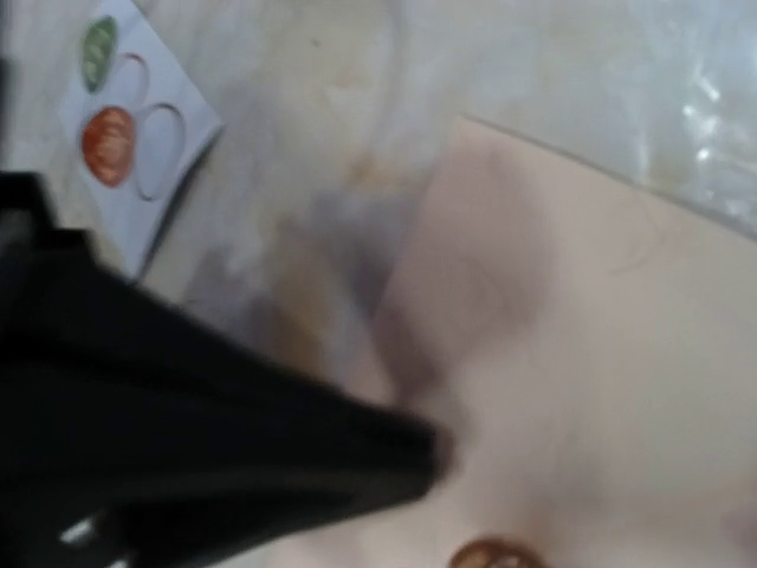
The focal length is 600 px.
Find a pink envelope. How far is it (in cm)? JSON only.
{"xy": [565, 318], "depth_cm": 10.4}
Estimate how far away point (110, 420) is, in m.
0.087
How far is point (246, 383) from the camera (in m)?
0.101
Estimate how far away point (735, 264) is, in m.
0.087
